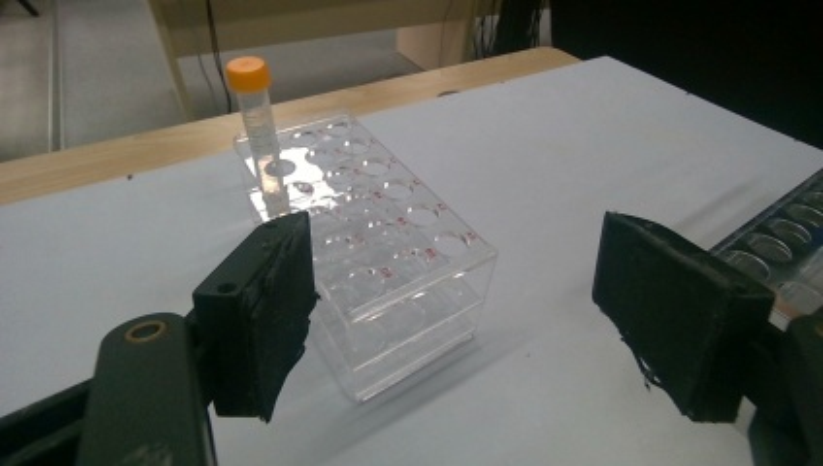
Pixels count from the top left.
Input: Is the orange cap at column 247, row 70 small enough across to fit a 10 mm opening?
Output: no
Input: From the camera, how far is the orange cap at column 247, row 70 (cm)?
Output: 21.2 cm
